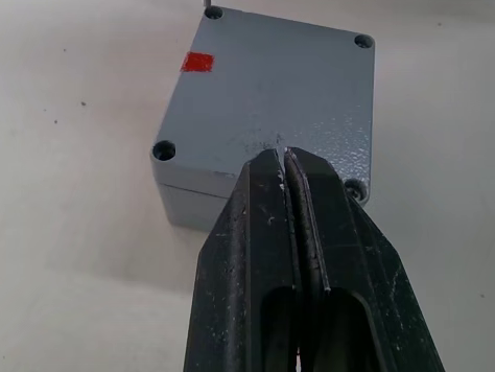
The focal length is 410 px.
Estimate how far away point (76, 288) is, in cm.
15.5
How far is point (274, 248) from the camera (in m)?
0.063
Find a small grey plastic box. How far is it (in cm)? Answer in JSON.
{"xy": [287, 83], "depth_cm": 14.6}
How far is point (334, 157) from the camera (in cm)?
12.9
